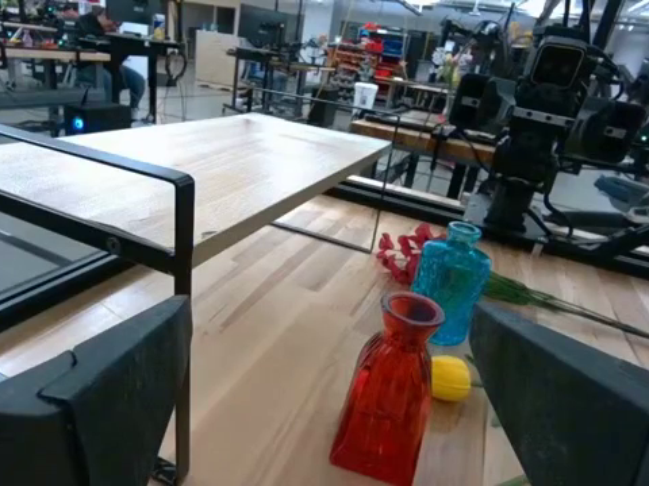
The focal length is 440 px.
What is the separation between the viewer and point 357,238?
2.059ft

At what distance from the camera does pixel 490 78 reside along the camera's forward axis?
518 mm

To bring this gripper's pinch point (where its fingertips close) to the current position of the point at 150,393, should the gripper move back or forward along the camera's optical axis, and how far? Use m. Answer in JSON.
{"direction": "back", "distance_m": 0.028}

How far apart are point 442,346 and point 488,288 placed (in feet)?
0.454

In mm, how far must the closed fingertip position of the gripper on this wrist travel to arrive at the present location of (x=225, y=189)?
179

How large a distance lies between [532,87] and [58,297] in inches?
21.66

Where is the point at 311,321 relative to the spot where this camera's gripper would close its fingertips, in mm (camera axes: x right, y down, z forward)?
(-16, 55, 308)

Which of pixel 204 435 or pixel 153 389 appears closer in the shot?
pixel 153 389

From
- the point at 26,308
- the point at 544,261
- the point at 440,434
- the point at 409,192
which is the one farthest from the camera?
the point at 409,192

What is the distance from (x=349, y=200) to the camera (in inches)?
30.95

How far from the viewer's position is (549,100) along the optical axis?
1.696 feet

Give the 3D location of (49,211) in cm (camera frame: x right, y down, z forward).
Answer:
(-13.2, -1.5, 20.1)

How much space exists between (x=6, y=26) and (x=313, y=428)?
3.649 meters

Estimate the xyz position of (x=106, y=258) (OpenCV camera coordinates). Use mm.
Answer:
(-221, 16, 429)

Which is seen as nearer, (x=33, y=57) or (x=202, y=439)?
(x=202, y=439)

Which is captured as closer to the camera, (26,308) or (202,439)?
(202,439)

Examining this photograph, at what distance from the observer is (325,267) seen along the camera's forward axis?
1.723 ft

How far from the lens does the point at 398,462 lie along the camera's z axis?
10.53 inches

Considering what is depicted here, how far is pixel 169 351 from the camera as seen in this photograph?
90 millimetres

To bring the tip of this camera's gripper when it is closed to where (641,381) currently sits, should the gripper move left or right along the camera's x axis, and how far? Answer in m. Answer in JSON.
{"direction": "right", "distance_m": 0.046}

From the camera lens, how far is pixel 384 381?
0.256m

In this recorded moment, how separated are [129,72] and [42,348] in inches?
152.53

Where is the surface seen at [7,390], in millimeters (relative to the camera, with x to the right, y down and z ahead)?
(-45, 21, 58)

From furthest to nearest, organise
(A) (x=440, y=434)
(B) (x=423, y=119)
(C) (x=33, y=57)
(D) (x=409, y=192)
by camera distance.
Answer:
(C) (x=33, y=57) → (B) (x=423, y=119) → (D) (x=409, y=192) → (A) (x=440, y=434)

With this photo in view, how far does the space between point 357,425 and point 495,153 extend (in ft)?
1.764

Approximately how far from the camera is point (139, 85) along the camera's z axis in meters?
3.636

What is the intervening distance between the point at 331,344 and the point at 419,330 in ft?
0.516
